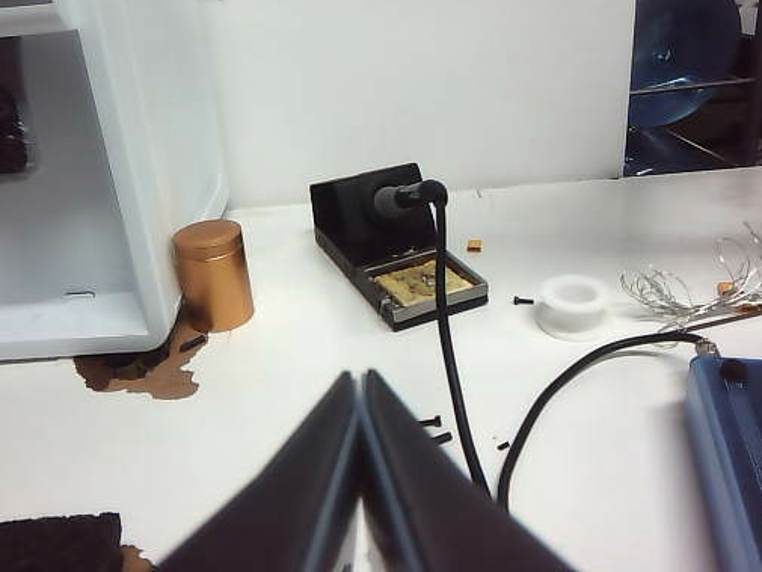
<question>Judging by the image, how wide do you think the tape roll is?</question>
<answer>The tape roll: about 4.2 centimeters.</answer>
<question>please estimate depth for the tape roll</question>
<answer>Depth: 42.7 centimeters.</answer>
